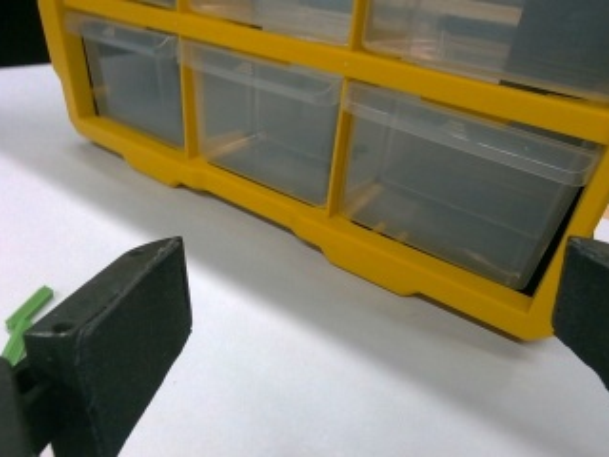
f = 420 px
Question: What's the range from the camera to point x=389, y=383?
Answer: 18 centimetres, roughly.

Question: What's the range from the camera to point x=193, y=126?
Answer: 29 centimetres, roughly.

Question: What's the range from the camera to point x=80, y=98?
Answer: 35 centimetres, roughly.

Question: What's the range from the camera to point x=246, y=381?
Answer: 18 centimetres, roughly.

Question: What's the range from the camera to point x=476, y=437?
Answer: 16 centimetres, roughly.

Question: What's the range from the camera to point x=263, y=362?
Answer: 19 centimetres, roughly.

